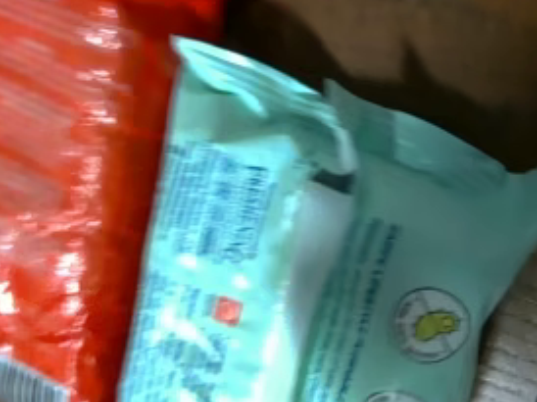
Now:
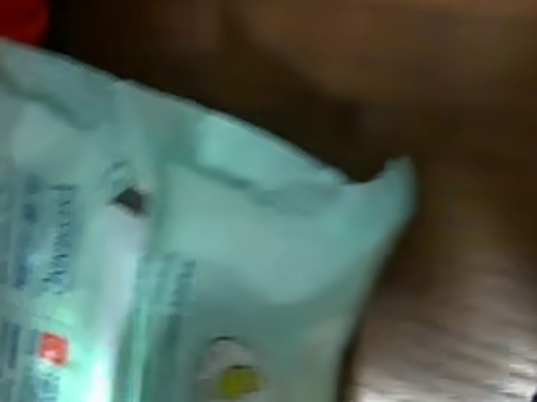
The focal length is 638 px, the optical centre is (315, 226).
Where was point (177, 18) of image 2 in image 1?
[344, 34]
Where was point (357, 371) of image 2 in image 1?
[493, 336]
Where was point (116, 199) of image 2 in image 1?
[315, 178]
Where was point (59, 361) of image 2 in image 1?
[231, 322]
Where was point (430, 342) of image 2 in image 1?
out of view
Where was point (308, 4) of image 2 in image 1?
[470, 28]
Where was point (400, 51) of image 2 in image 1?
out of view
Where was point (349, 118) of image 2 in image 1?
[501, 122]
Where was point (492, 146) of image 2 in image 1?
out of view
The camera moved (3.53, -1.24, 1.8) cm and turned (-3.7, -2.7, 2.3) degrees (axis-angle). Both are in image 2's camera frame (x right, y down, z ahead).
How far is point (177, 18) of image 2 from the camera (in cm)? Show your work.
Same point in image 1: (344, 34)
Lens distortion: small
Without the rotation = (344, 34) rotated by (3.7, 2.7, -2.3) degrees = (366, -14)
Parallax in x = 366 - 177 = 189 px
Pixels from centre = 366 - 315 = 51 px
Depth = (focal length * move right - pixels from centre * move ahead) / parallax = (638 * 3.53 - 51 * 1.8) / 189 = (2252.14 - 91.8) / 189 = 2160.34 / 189 = 11.4 cm
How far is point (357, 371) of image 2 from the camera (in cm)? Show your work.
Same point in image 1: (493, 336)
Lens distortion: small
Without the rotation = (493, 336) rotated by (3.7, 2.7, -2.3) degrees = (528, 287)
Parallax in x = 528 - 357 = 171 px
Pixels from centre = 528 - 315 = 213 px
Depth = (focal length * move right - pixels from centre * move ahead) / parallax = (638 * 3.53 - 213 * 1.8) / 171 = (2252.14 - 383.4) / 171 = 1868.74 / 171 = 10.9 cm
